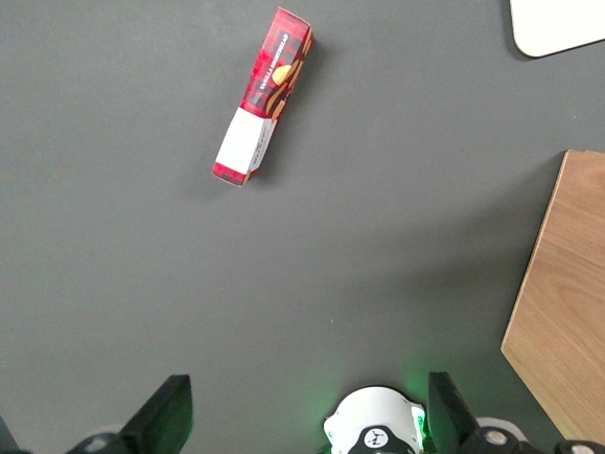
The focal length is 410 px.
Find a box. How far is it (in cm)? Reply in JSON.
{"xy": [288, 41], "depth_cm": 46.7}
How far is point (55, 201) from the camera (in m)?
0.614
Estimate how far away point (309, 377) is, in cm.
72.2
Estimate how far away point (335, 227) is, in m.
0.636
